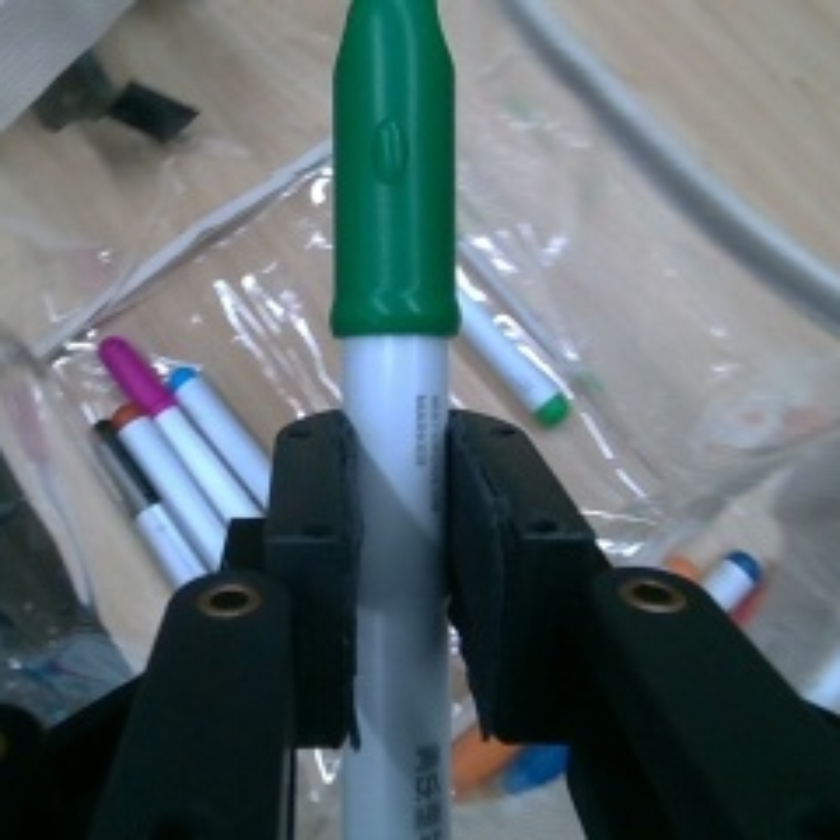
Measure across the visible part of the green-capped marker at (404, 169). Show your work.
True span ≈ 1.7 cm
Edges: (334, 169), (453, 169)
Span in the image = 453 − 334 = 119 px
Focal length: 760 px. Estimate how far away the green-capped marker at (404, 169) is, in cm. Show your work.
Depth = focal length × true span ÷ span in the image = 760 × 1.7 ÷ 119 = 10.9 cm
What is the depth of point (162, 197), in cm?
37.4
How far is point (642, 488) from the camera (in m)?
0.32
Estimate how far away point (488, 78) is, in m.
0.38
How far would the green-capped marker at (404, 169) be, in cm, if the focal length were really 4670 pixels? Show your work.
Depth = focal length × true span ÷ span in the image = 4670 × 1.7 ÷ 119 = 66.7 cm
